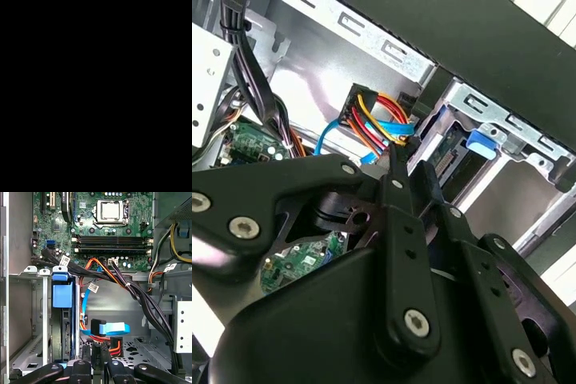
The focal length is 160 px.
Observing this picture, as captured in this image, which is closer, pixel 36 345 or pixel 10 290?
pixel 10 290

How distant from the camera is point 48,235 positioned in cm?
31.7

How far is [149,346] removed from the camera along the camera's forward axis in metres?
0.323

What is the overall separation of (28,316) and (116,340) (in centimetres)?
18.9

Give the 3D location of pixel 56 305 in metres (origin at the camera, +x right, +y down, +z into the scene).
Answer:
(-0.046, 0.021, 0.181)

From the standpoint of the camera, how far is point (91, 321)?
0.667 feet

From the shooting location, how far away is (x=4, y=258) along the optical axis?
0.543 ft

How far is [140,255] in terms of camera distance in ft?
1.100

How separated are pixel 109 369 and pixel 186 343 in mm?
129

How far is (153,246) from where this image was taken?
0.342 meters

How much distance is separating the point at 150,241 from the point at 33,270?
0.235 meters

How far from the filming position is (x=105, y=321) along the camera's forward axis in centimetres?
19.6

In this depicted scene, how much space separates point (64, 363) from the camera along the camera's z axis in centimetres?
18.2

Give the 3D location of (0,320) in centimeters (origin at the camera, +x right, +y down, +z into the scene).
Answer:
(-10.3, 3.6, 16.4)

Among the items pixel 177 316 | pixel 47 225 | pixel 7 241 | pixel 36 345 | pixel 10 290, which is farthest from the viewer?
pixel 47 225

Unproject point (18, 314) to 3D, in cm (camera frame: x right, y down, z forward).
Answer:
(-12.6, 4.4, 25.1)

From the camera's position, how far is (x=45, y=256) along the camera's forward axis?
0.885 ft

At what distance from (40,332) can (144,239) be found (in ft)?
0.947

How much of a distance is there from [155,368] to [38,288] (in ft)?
0.922

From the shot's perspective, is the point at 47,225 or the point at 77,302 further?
the point at 47,225

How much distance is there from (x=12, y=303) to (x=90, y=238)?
0.188 meters

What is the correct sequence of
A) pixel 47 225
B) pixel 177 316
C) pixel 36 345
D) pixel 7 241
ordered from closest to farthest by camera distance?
pixel 7 241 < pixel 177 316 < pixel 36 345 < pixel 47 225

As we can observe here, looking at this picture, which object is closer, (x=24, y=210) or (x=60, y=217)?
(x=24, y=210)
